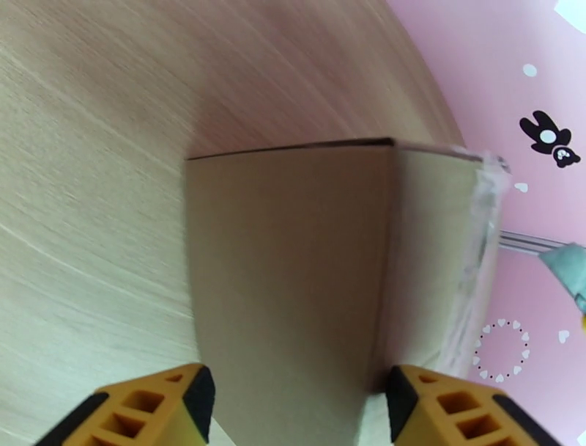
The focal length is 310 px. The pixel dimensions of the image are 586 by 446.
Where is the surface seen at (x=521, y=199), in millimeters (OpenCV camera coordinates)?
(512, -65, 553)

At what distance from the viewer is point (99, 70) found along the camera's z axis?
0.472 feet

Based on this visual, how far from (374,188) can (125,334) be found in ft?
0.646

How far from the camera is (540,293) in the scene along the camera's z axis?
1.938 ft

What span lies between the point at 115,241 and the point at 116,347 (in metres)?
0.078

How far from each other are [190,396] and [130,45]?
8.04 inches

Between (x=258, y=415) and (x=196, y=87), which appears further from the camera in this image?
(x=196, y=87)

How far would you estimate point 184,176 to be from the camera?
0.652 feet

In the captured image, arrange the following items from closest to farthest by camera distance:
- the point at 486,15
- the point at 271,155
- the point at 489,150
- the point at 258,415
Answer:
the point at 271,155 → the point at 258,415 → the point at 486,15 → the point at 489,150

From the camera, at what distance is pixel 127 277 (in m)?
0.182

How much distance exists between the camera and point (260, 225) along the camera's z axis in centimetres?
12.5

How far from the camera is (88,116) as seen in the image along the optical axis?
0.147 m

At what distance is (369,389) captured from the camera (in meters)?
0.087

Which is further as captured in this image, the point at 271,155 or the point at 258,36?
the point at 258,36

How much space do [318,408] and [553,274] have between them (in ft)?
2.721

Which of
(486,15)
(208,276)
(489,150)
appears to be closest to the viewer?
(208,276)

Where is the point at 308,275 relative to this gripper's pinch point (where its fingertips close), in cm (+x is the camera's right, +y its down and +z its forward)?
(0.1, -3.2, 1.4)

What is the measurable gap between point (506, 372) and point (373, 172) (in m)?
0.801

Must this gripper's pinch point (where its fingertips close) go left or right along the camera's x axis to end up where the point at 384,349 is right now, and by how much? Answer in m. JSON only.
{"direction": "right", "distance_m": 0.024}

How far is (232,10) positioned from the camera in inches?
7.59

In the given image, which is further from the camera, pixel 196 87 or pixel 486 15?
pixel 486 15

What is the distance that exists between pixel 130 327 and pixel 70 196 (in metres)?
0.100

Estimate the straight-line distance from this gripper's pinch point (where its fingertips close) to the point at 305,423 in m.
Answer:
0.043

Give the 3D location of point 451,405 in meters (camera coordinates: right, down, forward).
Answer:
(0.045, 0.051, 0.068)

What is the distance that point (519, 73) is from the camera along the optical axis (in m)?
0.297

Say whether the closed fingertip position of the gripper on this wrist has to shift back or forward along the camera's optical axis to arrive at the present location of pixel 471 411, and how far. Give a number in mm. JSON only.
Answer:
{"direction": "back", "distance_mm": 35}

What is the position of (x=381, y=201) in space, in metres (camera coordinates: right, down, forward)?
(0.022, -0.007, 0.078)
